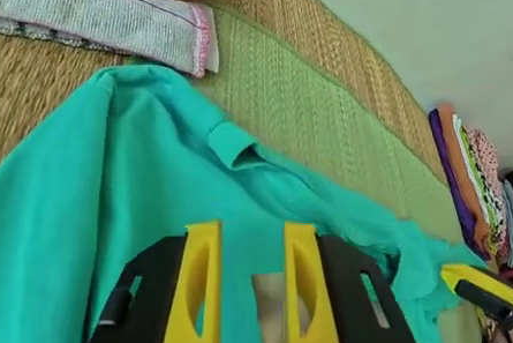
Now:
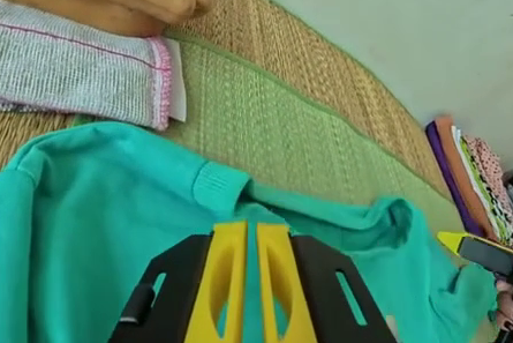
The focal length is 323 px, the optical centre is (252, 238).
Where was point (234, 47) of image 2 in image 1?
[258, 18]
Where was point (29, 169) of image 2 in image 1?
[106, 86]
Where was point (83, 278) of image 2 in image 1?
[139, 175]
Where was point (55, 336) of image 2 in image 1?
[118, 210]
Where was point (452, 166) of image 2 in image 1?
[450, 152]
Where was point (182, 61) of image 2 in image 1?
[216, 24]
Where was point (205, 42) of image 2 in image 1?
[234, 10]
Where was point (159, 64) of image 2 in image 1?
[199, 23]
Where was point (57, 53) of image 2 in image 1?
[120, 4]
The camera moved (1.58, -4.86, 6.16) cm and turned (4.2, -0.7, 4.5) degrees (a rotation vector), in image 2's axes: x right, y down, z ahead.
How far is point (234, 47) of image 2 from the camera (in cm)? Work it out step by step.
Match in image 1: (258, 18)
Lens distortion: too large to triangulate
Depth by eye ≈ 44.7 cm
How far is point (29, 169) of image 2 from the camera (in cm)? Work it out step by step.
Match in image 1: (106, 86)
Lens distortion: too large to triangulate
Depth by eye ≈ 16.4 cm
